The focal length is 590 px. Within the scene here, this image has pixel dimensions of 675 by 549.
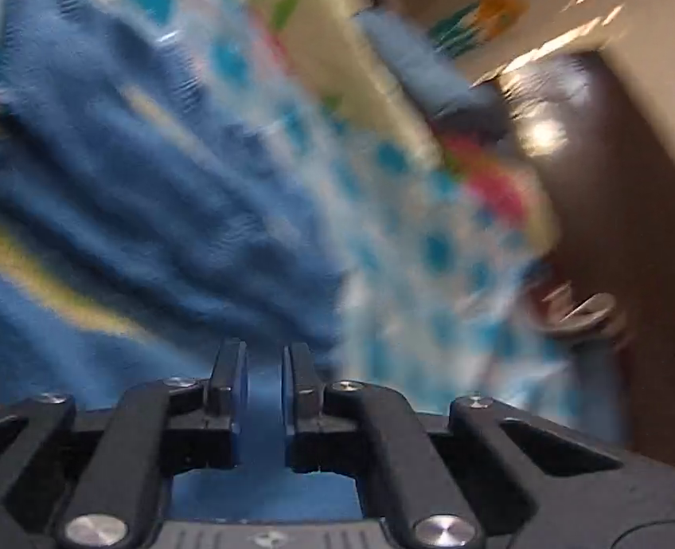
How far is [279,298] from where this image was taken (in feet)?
1.374

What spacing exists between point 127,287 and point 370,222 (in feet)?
1.464

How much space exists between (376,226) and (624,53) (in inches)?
56.72

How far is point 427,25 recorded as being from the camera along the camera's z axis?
6.808 ft

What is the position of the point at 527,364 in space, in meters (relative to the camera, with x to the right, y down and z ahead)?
(0.317, 0.152, 0.947)

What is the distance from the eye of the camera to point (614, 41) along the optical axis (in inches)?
66.94

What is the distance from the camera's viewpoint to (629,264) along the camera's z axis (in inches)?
55.63

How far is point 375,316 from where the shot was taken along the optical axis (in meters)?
0.616

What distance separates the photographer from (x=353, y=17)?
46.61 inches

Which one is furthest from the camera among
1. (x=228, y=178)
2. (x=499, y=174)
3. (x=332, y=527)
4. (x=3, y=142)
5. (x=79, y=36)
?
(x=499, y=174)

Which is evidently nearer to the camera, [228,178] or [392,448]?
[392,448]

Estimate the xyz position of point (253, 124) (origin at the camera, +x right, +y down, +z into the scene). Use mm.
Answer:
(-76, -136, 526)

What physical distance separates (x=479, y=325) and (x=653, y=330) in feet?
2.477

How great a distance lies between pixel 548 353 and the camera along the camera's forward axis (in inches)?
39.60

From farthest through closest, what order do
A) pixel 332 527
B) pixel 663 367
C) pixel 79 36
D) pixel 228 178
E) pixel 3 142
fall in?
pixel 663 367, pixel 228 178, pixel 79 36, pixel 3 142, pixel 332 527

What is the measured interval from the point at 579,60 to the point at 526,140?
1.144 feet

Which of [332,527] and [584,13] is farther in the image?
[584,13]

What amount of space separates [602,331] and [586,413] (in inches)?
5.99

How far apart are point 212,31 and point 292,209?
0.630 feet

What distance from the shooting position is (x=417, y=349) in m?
0.721

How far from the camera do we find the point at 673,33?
160.9 centimetres

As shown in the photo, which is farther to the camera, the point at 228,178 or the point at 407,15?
the point at 407,15

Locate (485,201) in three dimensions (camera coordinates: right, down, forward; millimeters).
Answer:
(271, -127, 1048)
